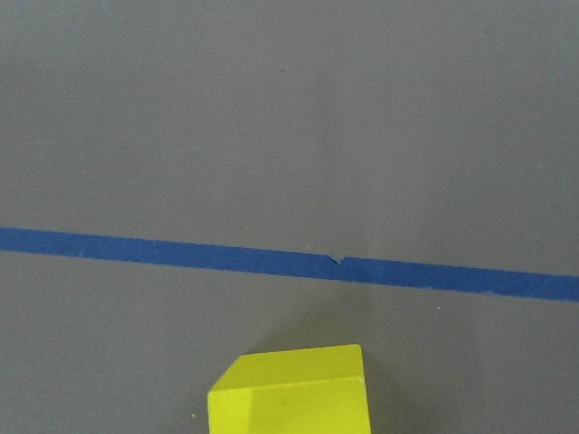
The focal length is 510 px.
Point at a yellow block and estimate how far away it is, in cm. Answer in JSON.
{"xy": [301, 390], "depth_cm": 15.8}
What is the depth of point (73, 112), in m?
0.225
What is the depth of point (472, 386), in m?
0.201
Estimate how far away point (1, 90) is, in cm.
22.9
